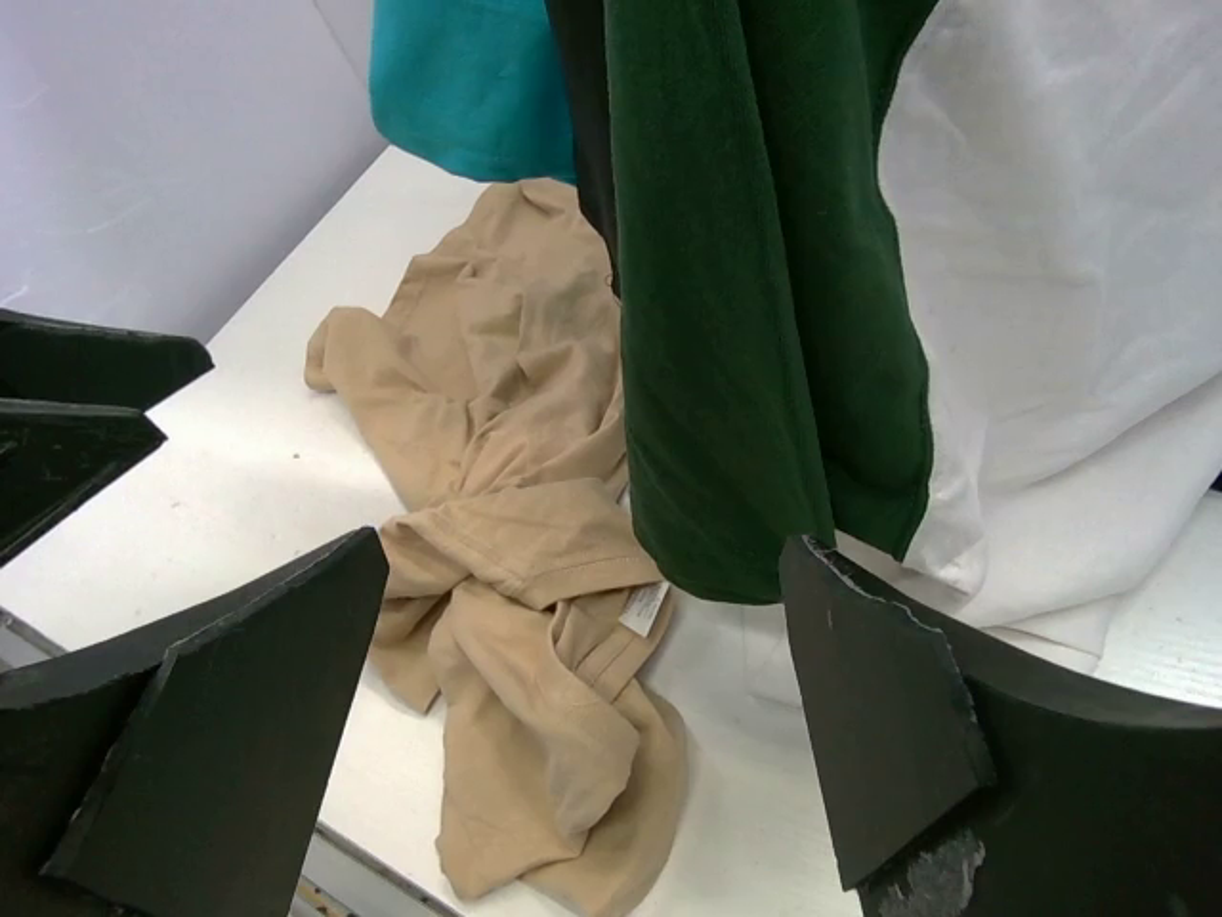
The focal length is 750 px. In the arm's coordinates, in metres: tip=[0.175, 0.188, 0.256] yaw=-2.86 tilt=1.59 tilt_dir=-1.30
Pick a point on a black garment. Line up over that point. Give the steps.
Black garment: at (575, 48)
Spot straight below the gripper: (791, 848)
Gap right in the picture ≈ 0.001 m
Gap up in the picture ≈ 0.197 m
Picture right, in the arm's axes = (cos(yaw), sin(yaw)) = (cos(-2.86), sin(-2.86)) = (-0.961, -0.278)
Picture up, in the arm's axes = (-sin(yaw), cos(yaw)) = (0.278, -0.961)
Move = gap right × picture right + gap up × picture up = 0.001 × (-0.961, -0.278) + 0.197 × (0.278, -0.961) = (0.054, -0.190) m
Goal = tip + move = (0.175, 0.188) + (0.054, -0.190) = (0.229, -0.002) m
Distance to move = √(0.054² + (-0.190)²) = 0.198 m
Lined up to begin with (within 0.02 m)? 0.198 ≥ 0.02, so no
